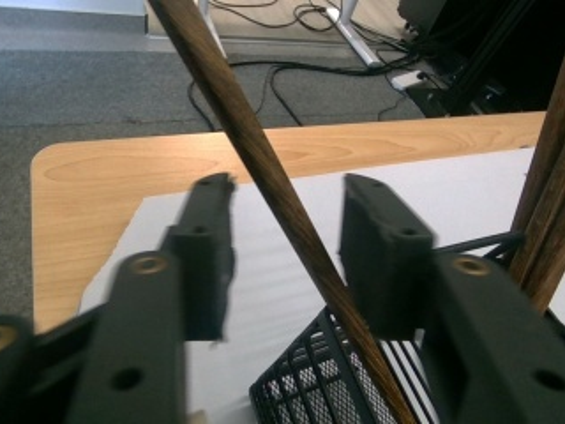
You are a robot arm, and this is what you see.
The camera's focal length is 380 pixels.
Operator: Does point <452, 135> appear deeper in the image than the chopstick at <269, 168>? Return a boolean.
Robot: true
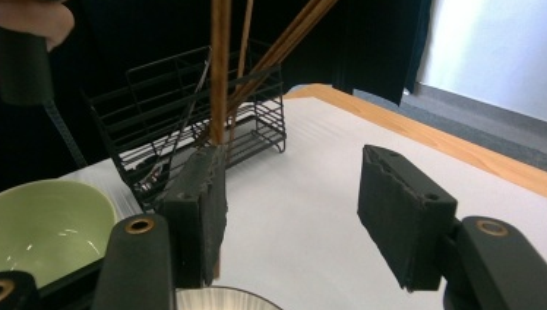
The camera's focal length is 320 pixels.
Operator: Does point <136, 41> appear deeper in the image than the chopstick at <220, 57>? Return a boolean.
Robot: true
